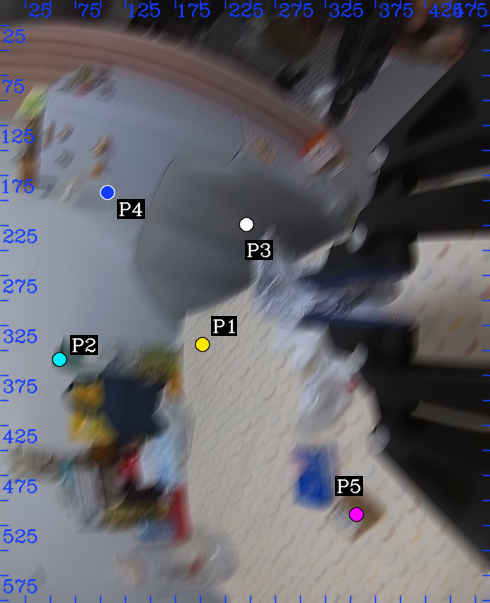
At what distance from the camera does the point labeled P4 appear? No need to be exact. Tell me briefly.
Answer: Around 1035 millimeters.
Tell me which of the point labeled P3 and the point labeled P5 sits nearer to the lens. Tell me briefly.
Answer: It's the point labeled P5.
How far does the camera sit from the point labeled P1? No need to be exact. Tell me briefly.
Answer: The camera is 566 millimeters from the point labeled P1.
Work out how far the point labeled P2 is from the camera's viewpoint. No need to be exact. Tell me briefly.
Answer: Estimated at 766 millimeters.
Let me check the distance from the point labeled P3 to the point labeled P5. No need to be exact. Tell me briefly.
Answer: About 630 millimeters.
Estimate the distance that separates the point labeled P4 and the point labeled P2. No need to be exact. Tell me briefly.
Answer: Somewhere around 768 millimeters.
